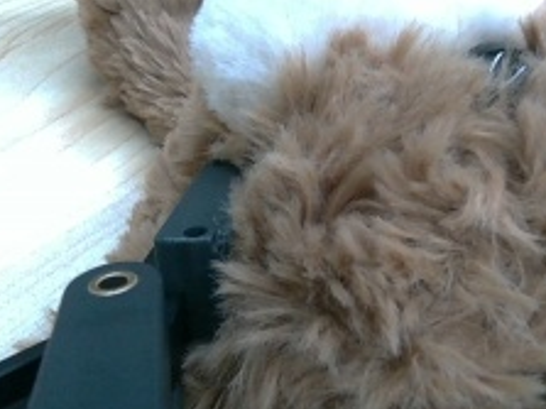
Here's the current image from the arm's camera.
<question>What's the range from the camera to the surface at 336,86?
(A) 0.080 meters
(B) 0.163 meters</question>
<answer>A</answer>
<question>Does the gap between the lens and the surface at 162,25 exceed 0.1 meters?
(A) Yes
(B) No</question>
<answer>A</answer>
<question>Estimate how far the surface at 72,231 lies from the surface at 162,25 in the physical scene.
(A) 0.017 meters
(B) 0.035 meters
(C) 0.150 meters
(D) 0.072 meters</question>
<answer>D</answer>
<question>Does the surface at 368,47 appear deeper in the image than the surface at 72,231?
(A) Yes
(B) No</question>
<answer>B</answer>
